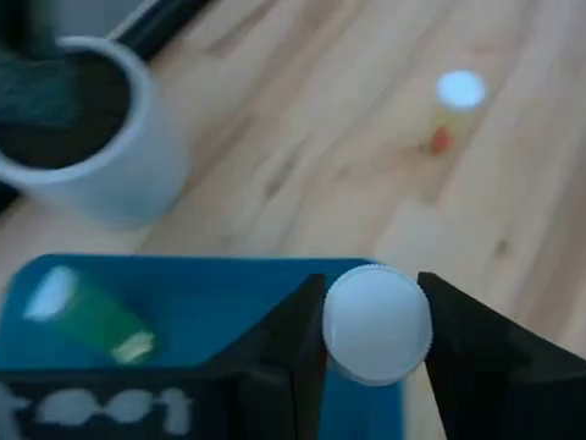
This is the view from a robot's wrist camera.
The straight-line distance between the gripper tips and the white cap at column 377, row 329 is 2.1 cm.
